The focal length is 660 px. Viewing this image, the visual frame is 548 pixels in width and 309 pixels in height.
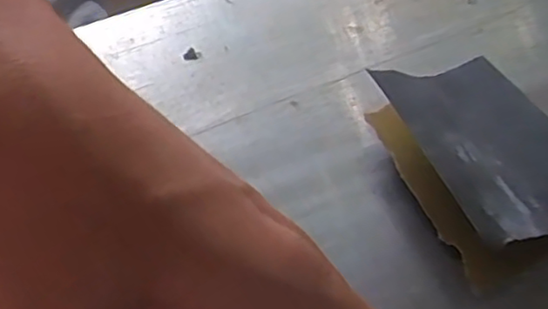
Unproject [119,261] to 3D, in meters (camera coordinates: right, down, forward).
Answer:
(-0.027, 0.019, 0.116)

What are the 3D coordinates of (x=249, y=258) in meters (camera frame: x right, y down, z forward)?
(-0.005, 0.019, 0.123)

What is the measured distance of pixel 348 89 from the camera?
0.766ft

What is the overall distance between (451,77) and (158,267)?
0.143 meters

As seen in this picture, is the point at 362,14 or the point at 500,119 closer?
the point at 500,119

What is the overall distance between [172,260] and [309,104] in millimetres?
126

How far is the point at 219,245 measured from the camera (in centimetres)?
12.1

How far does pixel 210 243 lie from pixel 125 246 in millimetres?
15

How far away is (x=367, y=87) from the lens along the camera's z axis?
0.231 m

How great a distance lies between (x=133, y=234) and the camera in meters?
0.116

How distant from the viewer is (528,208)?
0.621 feet

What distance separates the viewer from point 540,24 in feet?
0.802

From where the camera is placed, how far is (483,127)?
20.8 centimetres

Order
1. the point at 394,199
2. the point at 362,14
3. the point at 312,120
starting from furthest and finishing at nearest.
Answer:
the point at 362,14 → the point at 312,120 → the point at 394,199

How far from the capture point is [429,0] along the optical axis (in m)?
0.258

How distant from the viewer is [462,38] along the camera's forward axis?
24.2cm

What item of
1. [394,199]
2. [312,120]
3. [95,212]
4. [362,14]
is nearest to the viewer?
[95,212]

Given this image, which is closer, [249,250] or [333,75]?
[249,250]

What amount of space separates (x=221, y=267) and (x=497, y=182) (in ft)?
0.345

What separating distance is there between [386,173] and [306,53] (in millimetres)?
64

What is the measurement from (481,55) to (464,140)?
4.8 cm

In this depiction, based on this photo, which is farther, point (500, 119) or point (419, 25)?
point (419, 25)

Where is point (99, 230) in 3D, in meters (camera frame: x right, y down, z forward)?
(-0.030, 0.013, 0.115)
